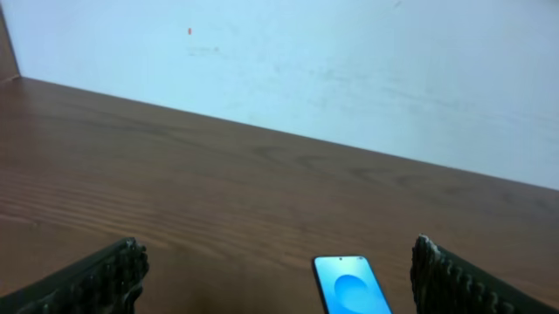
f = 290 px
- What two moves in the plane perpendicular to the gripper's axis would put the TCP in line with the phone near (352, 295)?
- 7.9 cm right / 20.4 cm down
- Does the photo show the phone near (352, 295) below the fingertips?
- yes
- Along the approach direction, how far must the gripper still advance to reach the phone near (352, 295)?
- 14.4 cm
